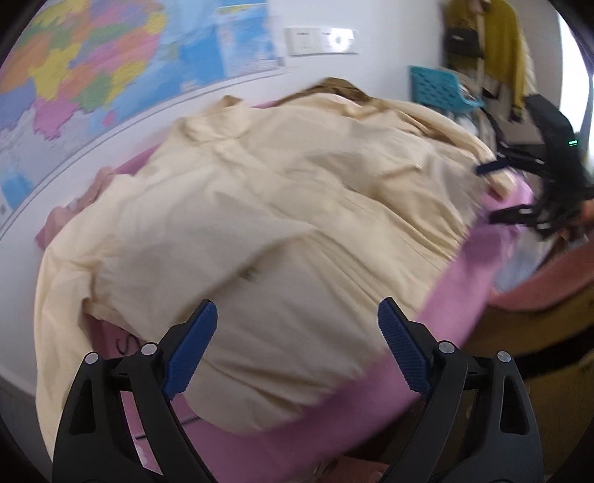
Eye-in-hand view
Distance of the point at (x=257, y=141) from the lens? Spell it out.
four hundred thirty-one millimetres
What's the depth of the point at (x=281, y=132) in this frame? Spell it out.
four hundred sixteen millimetres
What's the z-distance of the point at (x=238, y=375) from the camera? Spell it out.
one hundred fifty-six millimetres
I'd like the distance from the camera to the point at (x=186, y=179). Spell it out.
three hundred forty-three millimetres
What's the depth to the point at (x=110, y=329)? Spell it out.
one hundred ninety-nine millimetres
which is deeper the point at (x=440, y=216) or the point at (x=257, y=201)
the point at (x=257, y=201)
Estimate the true distance between the point at (x=440, y=216) and the point at (x=281, y=132). Spell it out.
three hundred twenty-nine millimetres
How far off is the point at (x=238, y=375) from the point at (x=257, y=201)? Spell it out.
two hundred sixteen millimetres
